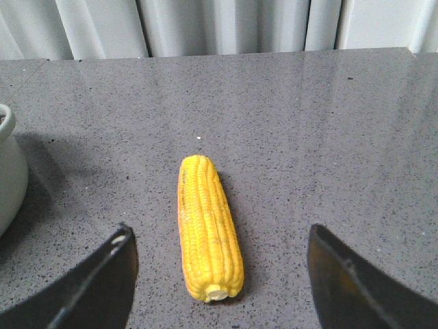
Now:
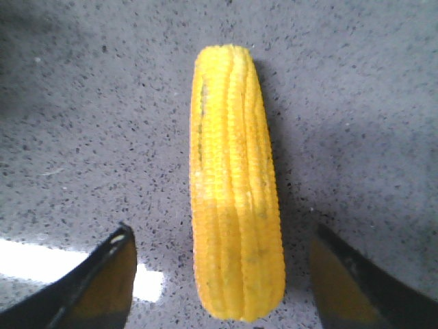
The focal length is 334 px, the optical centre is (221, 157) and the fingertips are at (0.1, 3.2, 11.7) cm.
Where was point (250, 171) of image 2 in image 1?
[212, 203]
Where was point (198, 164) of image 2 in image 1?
[182, 206]
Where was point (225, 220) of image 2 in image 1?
[198, 225]
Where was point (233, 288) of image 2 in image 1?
[205, 258]
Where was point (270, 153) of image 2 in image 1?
[226, 202]
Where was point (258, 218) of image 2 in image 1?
[219, 224]
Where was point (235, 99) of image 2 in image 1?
[201, 173]
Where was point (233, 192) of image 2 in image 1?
[202, 213]
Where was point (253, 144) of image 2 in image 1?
[213, 192]
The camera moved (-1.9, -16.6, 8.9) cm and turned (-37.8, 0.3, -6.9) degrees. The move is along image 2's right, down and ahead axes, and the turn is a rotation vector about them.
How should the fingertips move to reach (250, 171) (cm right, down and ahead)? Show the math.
In image 1: (212, 203)
Lens distortion: small
Corrected for the turn = (212, 203) rotated by (37.8, -0.3, 6.9) degrees = (218, -37)
Disparity in y = -37 - 171 = -208 px
Pixels from centre = -37 - 157 = -194 px
Depth = (focal length * move down - pixels from centre * move ahead) / disparity = (334 * (-16.6) - (-194) * 8.9) / (-208) = (-5544.4 - (-1726.6)) / (-208) = -3817.8 / (-208) = 18.4 cm
Right of the camera = (x - centre x) * depth / focal length = (250 - 221) * 18.4 / 334 = 1.6 cm
Down from the camera = (y - centre y) * depth / focal length = (171 - 157) * 18.4 / 334 = 0.8 cm
Offset = (right, down, depth) - fingertips = (1.6, 0.8, 18.4) - (0.1, 3.2, 11.7) = (1.5, -2.4, 6.7) cm
Would the fingertips close on that exact spot? no
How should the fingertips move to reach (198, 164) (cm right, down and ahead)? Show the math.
In image 1: (182, 206)
Lens distortion: small
Corrected for the turn = (182, 206) rotated by (37.8, -0.3, 6.9) degrees = (183, -38)
Disparity in y = -38 - 164 = -202 px
Pixels from centre = -38 - 157 = -195 px
Depth = (focal length * move down - pixels from centre * move ahead) / disparity = (334 * (-16.6) - (-195) * 8.9) / (-202) = (-5544.4 - (-1735.5)) / (-202) = -3808.9 / (-202) = 18.9 cm
Right of the camera = (x - centre x) * depth / focal length = (198 - 221) * 18.9 / 334 = -1.3 cm
Down from the camera = (y - centre y) * depth / focal length = (164 - 157) * 18.9 / 334 = 0.4 cm
Offset = (right, down, depth) - fingertips = (-1.3, 0.4, 18.9) - (0.1, 3.2, 11.7) = (-1.4, -2.8, 7.2) cm
Would the fingertips close on that exact spot? no
